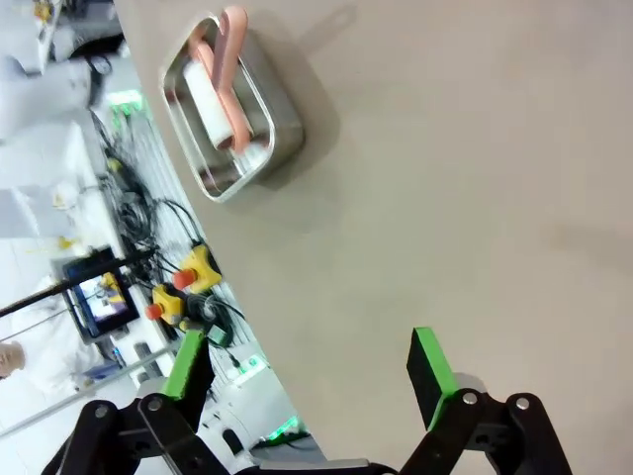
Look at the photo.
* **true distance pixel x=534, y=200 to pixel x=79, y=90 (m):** 0.831
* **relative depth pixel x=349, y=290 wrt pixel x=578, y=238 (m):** 0.143
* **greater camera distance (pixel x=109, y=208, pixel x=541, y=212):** pixel x=109, y=208
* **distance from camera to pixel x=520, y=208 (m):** 0.247
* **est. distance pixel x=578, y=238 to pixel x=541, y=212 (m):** 0.037
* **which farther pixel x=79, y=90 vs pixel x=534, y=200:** pixel x=79, y=90
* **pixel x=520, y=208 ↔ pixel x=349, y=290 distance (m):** 0.189
